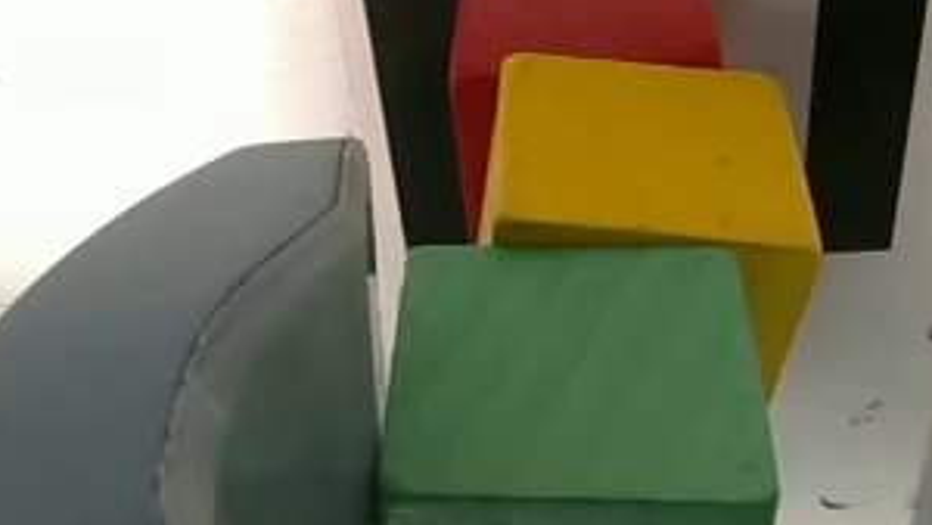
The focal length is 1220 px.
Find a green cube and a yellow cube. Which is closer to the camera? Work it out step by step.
Green cube: at (576, 417), depth ≈ 12.4 cm
Yellow cube: at (653, 159), depth ≈ 15.6 cm
Compare the depths: 12.4 < 15.6
Answer: green cube
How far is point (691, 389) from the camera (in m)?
0.125
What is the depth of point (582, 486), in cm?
11.8
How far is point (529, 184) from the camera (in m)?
0.152
